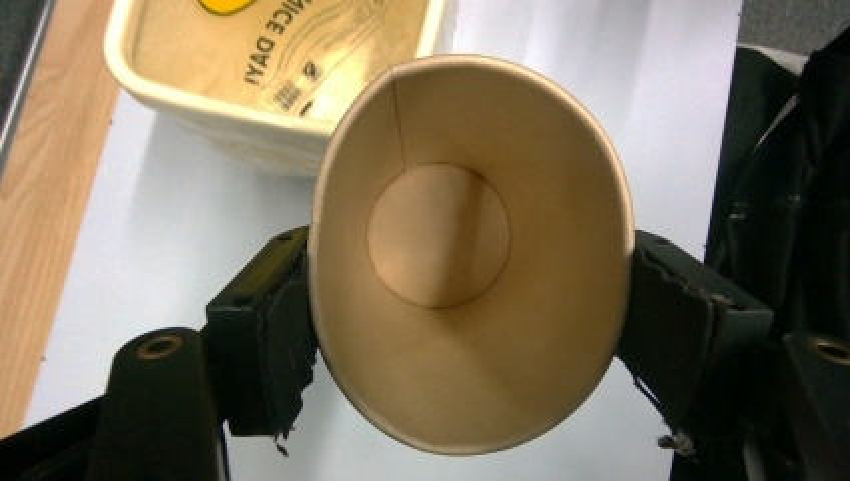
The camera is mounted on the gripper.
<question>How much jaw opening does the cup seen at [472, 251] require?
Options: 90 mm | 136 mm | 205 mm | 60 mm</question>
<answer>60 mm</answer>
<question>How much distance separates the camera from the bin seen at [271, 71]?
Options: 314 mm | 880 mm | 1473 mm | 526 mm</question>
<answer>314 mm</answer>
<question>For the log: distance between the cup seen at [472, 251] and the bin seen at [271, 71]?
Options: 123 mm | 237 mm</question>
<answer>237 mm</answer>
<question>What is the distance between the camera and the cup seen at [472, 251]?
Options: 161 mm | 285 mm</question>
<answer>161 mm</answer>
